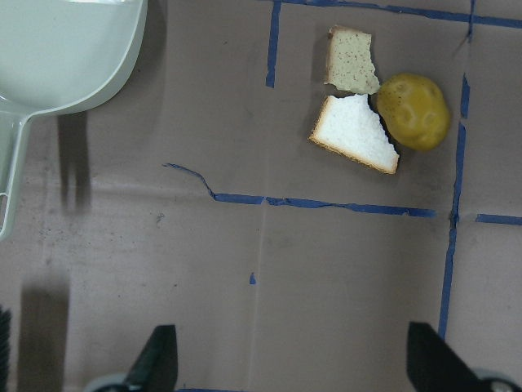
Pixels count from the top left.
[request] I'm trying to aim at the dustpan — tell me the sideways and up/down shift.
a: 24 cm to the right, then 19 cm down
b: 24 cm to the left, then 19 cm up
c: 24 cm to the right, then 19 cm up
d: 24 cm to the left, then 19 cm down
[reply] b
[request] In which direction and by how much should the end effector translate sideways to align with the white bread slice at column 348, row 130?
a: 9 cm to the right
b: 9 cm to the left
[reply] a
[request] What is the remaining forward travel for the fingers to reach the dustpan?
a: 314 cm
b: 30 cm
c: 65 cm
d: 143 cm
[reply] b
